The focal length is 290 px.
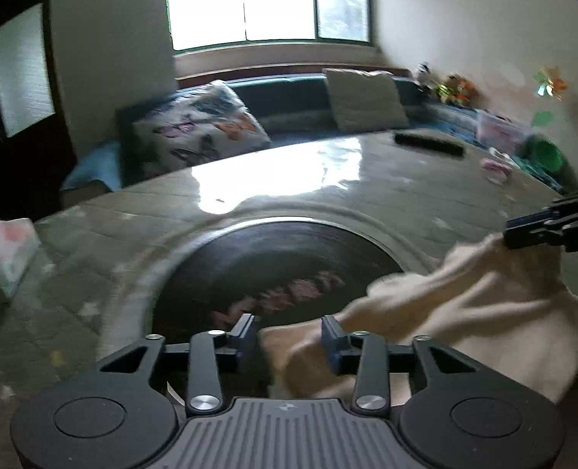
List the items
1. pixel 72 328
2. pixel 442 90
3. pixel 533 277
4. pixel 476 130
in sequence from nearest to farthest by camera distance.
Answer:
1. pixel 533 277
2. pixel 72 328
3. pixel 476 130
4. pixel 442 90

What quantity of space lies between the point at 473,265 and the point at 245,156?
1.375 feet

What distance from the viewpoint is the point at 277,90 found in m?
1.68

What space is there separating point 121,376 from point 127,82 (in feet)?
6.32

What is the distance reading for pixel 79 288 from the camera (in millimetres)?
241

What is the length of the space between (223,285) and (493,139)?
200.7cm

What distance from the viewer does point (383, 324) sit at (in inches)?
6.45

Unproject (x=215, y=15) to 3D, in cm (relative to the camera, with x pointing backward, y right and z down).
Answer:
(-192.3, -64.6, -197.7)

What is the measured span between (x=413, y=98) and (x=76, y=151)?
8.406 ft

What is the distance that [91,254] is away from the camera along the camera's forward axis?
288 mm

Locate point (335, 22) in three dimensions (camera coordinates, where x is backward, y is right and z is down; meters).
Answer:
(-2.327, 0.479, -2.217)

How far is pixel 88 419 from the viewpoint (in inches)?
1.66

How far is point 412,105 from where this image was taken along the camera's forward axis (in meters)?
2.04

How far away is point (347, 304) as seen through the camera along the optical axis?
0.22 metres

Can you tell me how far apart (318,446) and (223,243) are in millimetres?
262

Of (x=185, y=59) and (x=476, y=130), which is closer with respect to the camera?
(x=476, y=130)

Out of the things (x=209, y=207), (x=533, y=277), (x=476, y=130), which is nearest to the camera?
(x=533, y=277)

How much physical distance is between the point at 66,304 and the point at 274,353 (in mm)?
228

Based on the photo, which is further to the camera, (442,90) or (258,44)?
(258,44)

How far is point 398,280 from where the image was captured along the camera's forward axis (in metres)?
0.20

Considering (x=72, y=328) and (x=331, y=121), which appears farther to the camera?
(x=331, y=121)

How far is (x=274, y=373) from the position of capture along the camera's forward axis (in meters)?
0.16

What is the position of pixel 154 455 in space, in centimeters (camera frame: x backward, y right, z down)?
(-3.8, -2.6, 4.2)
